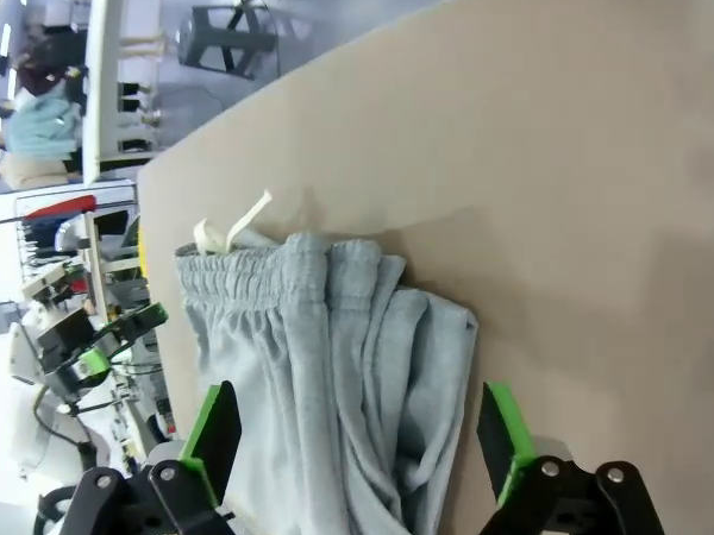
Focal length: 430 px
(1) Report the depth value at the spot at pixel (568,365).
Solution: Roughly 16.4 cm.
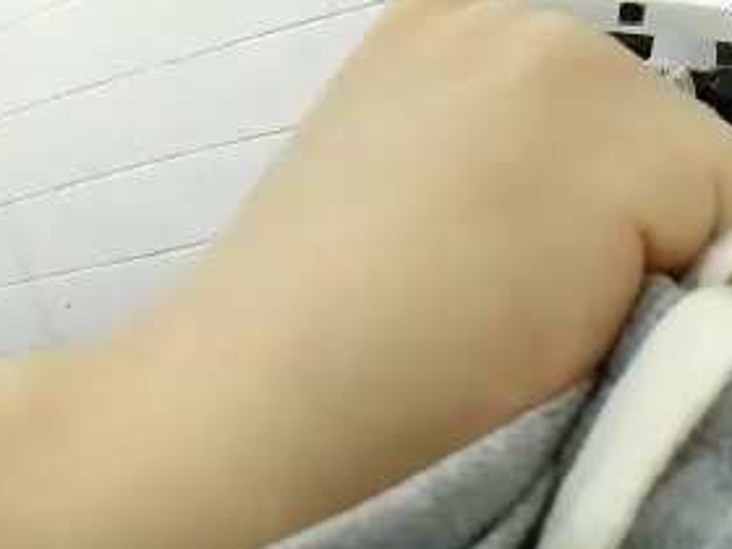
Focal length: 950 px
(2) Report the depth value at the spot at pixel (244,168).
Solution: Roughly 187.8 cm.
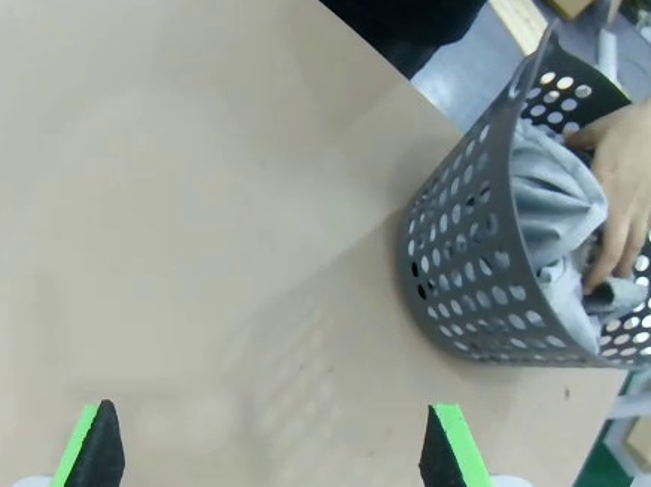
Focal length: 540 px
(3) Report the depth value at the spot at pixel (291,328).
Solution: Roughly 45.1 cm.
